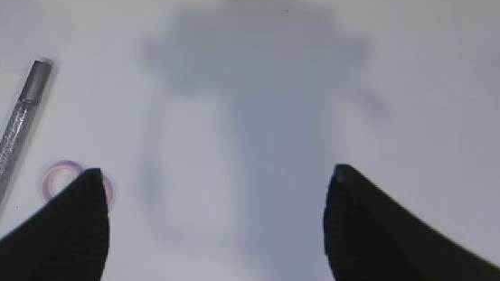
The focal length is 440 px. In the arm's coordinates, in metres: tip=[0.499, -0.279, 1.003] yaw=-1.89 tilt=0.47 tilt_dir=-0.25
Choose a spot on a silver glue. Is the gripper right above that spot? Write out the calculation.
Silver glue: at (10, 143)
Where the gripper would land: (219, 130)
Gap right in the picture ≈ -0.153 m
Gap up in the picture ≈ -0.006 m
Picture right, in the arm's axes = (cos(yaw), sin(yaw)) = (cos(-1.89), sin(-1.89)) = (-0.314, -0.949)
Picture up, in the arm's axes = (-sin(yaw), cos(yaw)) = (0.949, -0.314)
Move = gap right * picture right + gap up * picture up = -0.153 * (-0.314, -0.949) + (-0.006) * (0.949, -0.314) = (0.042, 0.147) m
New position = tip + move = (0.499, -0.279) + (0.042, 0.147) = (0.541, -0.132) m
Distance to move = sqrt(0.042^2 + 0.147^2) = 0.153 m
Lined up (within 0.02 m)? 0.153 >= 0.02, so no
